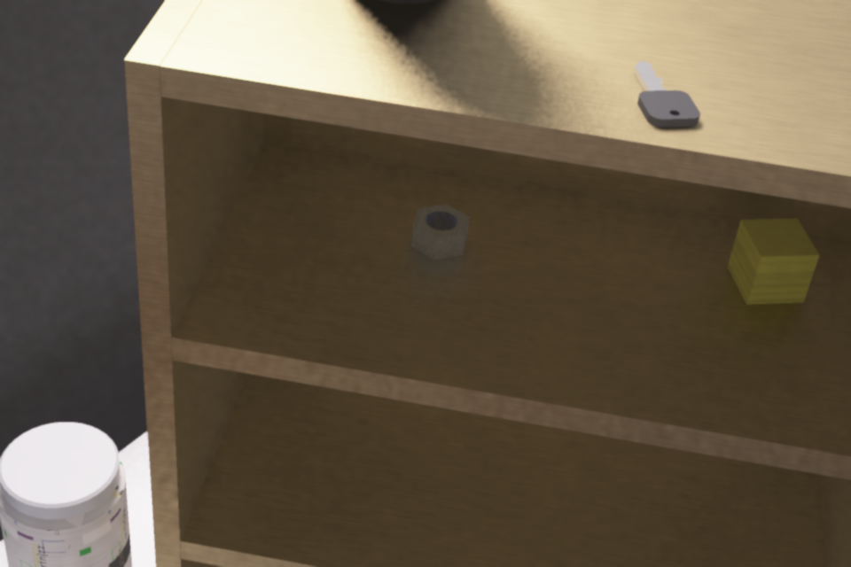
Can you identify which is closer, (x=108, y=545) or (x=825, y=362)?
(x=825, y=362)

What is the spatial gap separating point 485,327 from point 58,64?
0.544 m

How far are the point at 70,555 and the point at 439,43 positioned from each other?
1.700ft

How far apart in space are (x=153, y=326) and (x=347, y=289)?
0.310 feet

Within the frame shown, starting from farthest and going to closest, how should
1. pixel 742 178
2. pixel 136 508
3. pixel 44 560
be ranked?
pixel 136 508, pixel 44 560, pixel 742 178

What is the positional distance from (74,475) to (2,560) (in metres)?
0.177

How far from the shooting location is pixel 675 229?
706 mm

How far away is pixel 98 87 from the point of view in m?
1.086

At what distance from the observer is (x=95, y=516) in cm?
90.4

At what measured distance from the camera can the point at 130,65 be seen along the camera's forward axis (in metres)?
0.522

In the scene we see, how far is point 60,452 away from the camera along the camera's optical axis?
921 millimetres

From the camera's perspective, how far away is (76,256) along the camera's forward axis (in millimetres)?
1154

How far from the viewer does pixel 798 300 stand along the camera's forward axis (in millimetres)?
665

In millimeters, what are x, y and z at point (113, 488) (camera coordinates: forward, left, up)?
(916, 210, -139)

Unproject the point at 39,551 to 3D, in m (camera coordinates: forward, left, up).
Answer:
(0.908, 0.259, -0.180)

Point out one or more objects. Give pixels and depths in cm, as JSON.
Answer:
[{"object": "cube", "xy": [772, 260], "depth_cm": 64.6}, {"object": "key", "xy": [664, 101], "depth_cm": 52.5}]

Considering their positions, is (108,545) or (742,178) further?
(108,545)

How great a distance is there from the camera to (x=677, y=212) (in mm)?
717
